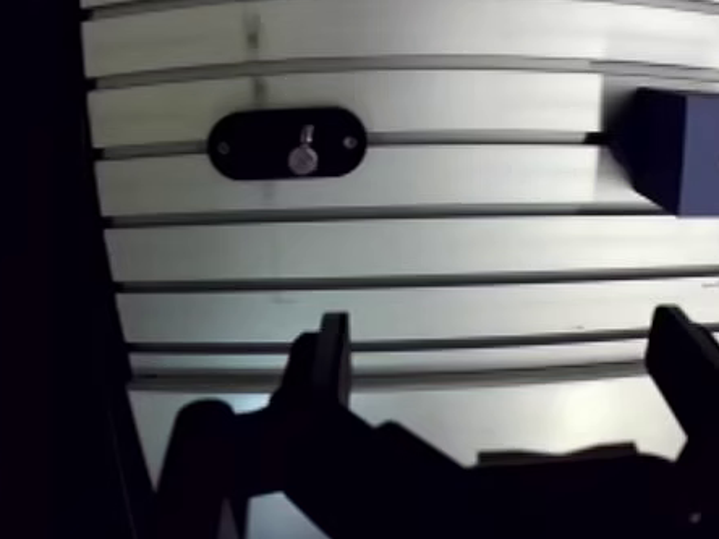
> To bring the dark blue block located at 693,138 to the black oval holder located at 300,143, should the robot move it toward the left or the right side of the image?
left
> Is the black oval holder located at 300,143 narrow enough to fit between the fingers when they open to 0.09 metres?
yes
